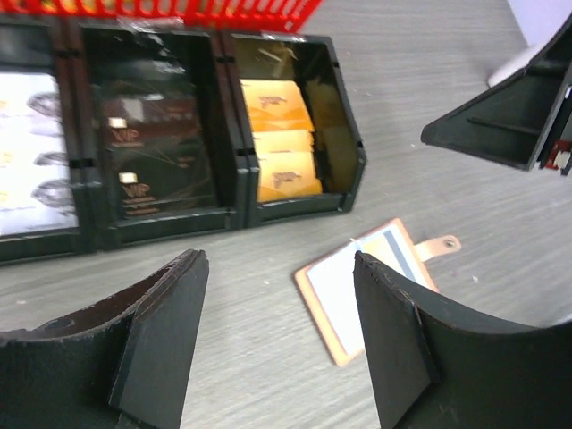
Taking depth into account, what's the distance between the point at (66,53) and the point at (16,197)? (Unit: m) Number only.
0.117
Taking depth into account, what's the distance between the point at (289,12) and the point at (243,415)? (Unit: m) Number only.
0.390
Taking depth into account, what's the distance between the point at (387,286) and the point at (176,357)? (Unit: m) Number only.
0.067
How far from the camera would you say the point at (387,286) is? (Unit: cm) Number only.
10.1
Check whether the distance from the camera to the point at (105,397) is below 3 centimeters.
no
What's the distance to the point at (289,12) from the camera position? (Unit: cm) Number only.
35.6
